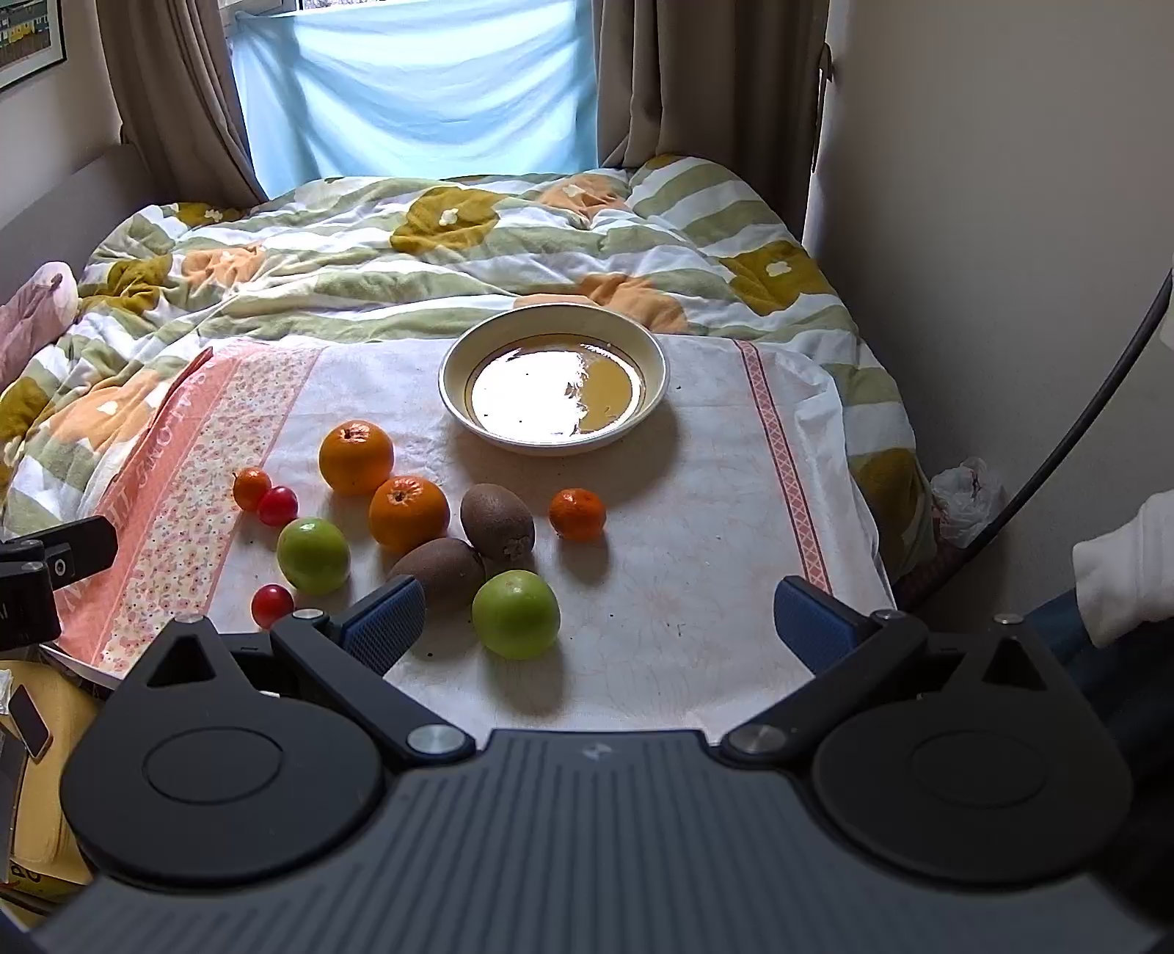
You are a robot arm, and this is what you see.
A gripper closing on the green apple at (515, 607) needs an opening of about 5.1 centimetres.
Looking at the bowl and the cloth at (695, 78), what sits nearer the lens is the bowl.
